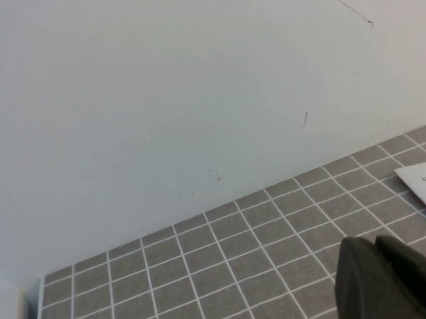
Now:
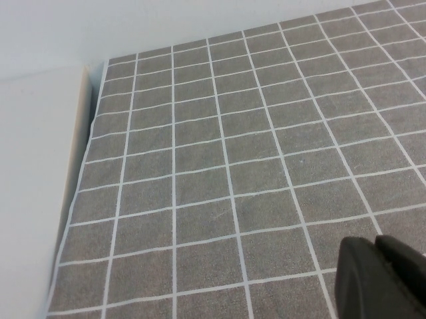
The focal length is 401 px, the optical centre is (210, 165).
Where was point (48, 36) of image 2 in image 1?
out of view
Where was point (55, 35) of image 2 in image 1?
out of view
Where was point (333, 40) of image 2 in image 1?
[255, 231]
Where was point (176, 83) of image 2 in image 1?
[115, 302]
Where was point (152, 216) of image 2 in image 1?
out of view
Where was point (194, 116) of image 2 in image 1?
out of view
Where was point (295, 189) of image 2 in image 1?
out of view
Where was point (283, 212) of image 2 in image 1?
out of view
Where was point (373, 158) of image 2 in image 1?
out of view
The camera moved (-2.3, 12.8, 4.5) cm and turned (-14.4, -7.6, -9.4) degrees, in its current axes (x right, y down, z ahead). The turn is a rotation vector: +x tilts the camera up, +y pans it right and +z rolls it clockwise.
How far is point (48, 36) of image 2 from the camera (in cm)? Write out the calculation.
Match in image 1: out of view, so can't triangulate
Depth: about 55.5 cm
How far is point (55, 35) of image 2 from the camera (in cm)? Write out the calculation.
Match in image 1: out of view, so can't triangulate
Depth: about 55.6 cm
